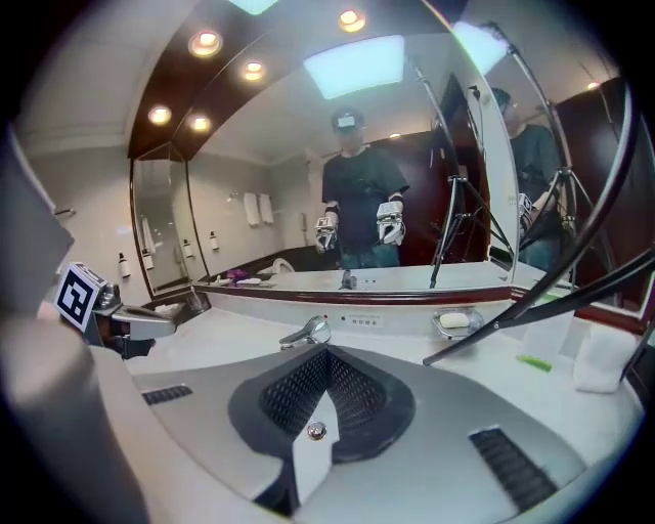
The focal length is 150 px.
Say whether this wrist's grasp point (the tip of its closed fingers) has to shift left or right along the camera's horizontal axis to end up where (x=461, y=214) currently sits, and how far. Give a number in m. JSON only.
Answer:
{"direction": "right", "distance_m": 0.463}

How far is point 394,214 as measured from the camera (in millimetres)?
594

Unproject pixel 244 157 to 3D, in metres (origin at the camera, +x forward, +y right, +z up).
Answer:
(1.475, -1.005, 1.274)

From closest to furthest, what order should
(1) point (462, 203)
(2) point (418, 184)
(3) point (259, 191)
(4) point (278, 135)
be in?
(1) point (462, 203) < (2) point (418, 184) < (4) point (278, 135) < (3) point (259, 191)

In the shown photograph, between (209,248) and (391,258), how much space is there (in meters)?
1.508

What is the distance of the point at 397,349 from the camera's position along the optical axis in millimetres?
321

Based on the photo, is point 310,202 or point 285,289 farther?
point 310,202

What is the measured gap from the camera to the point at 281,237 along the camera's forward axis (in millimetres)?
2057

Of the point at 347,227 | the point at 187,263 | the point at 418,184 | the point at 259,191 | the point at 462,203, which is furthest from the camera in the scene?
the point at 259,191

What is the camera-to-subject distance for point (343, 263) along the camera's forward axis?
0.977 metres

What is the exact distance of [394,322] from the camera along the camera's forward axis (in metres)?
0.348

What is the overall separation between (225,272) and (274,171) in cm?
146.9

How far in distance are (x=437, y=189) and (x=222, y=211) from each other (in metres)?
2.076

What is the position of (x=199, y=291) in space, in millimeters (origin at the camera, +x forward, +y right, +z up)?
(724, -742, -150)

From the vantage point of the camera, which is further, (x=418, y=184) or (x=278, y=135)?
(x=278, y=135)

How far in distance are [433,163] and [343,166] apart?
101.5 centimetres

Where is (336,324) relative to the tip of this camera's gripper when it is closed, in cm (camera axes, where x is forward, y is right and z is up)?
(31.4, 2.7, -11.7)

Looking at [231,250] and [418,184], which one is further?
[231,250]

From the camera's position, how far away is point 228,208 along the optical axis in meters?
1.375

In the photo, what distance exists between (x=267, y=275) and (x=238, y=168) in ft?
4.303

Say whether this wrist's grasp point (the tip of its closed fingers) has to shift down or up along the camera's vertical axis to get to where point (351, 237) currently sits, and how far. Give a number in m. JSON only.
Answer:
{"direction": "up", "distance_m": 0.213}

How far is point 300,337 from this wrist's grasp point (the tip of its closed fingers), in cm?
20.9

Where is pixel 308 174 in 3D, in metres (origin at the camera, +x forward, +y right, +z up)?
(1.754, -0.256, 1.123)

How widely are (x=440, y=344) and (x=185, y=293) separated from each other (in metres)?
1.184

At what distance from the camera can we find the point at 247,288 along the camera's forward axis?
1.816ft

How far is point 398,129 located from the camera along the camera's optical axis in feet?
4.010

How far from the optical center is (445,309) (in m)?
0.286
